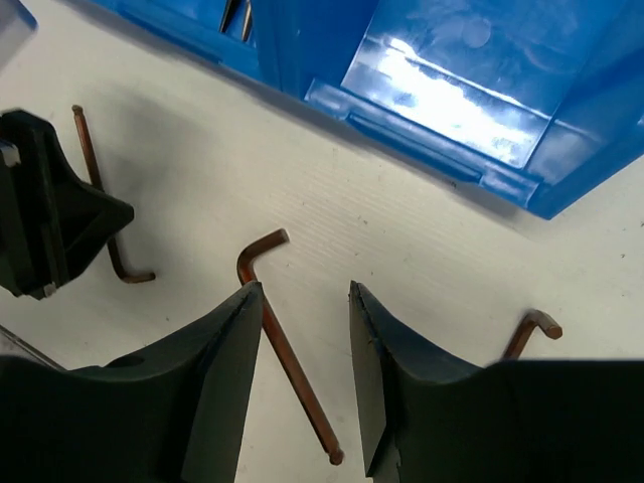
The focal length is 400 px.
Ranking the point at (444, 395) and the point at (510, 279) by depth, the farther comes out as the point at (510, 279).
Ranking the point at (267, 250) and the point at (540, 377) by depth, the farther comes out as the point at (267, 250).
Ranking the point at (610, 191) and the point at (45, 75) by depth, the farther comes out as the point at (45, 75).
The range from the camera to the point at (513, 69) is 9.0 in.
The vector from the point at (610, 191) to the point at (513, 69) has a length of 3.6 in.
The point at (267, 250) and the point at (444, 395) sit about 9.6 in from each other.
